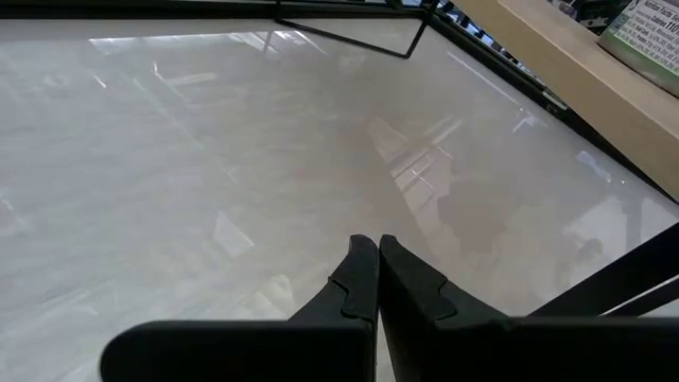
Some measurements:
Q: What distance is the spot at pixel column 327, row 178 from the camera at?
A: 28.5 centimeters
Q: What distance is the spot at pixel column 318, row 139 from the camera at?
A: 31.5 centimeters
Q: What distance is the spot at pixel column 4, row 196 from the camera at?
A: 18.8 centimeters
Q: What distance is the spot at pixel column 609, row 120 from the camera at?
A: 13.6 centimeters
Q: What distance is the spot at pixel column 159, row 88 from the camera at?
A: 28.4 centimeters
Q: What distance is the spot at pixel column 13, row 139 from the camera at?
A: 21.1 centimeters
